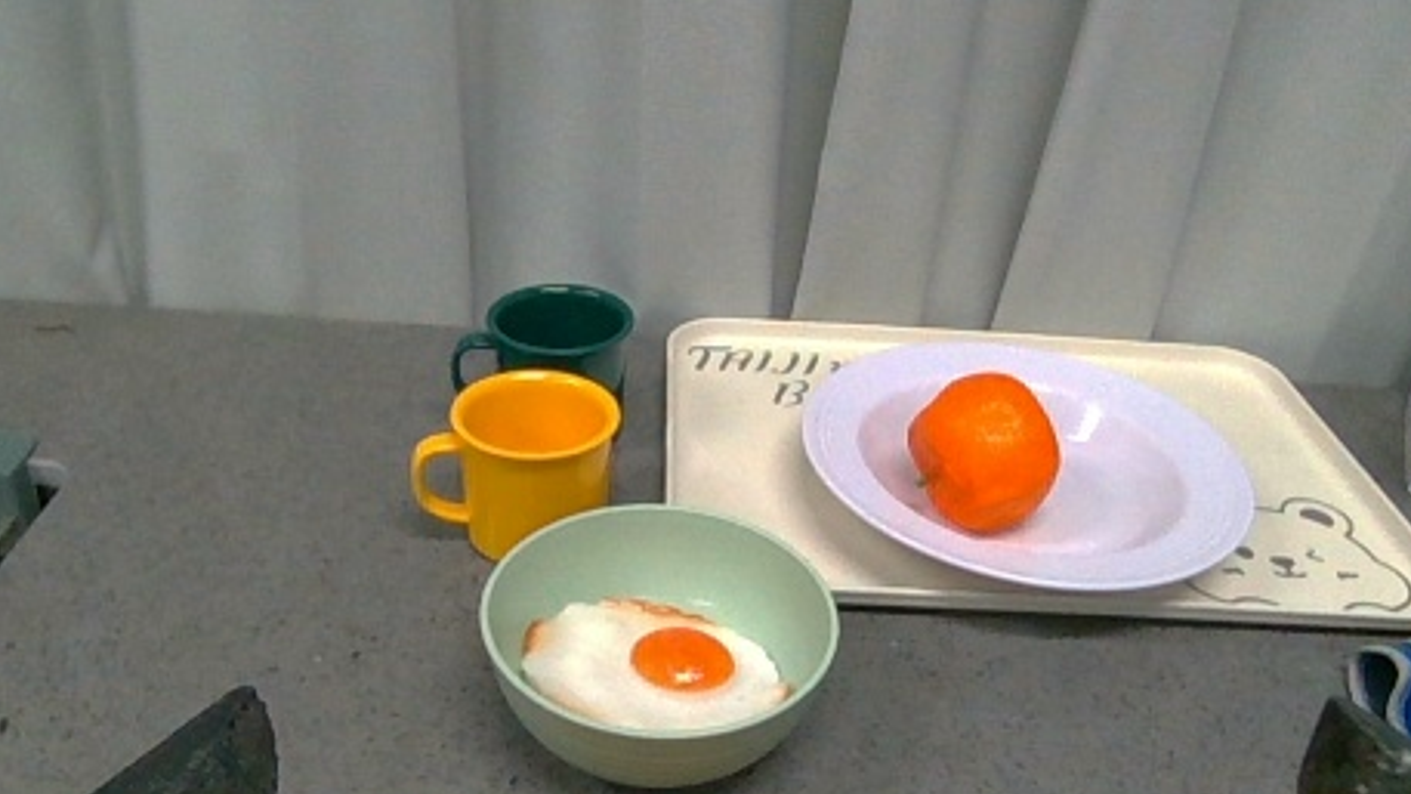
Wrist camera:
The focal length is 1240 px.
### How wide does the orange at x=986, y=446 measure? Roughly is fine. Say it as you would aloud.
Seven centimetres.

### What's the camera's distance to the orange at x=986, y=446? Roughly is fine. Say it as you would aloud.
Fifty-seven centimetres.

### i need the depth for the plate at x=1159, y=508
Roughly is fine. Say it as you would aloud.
Sixty-three centimetres.

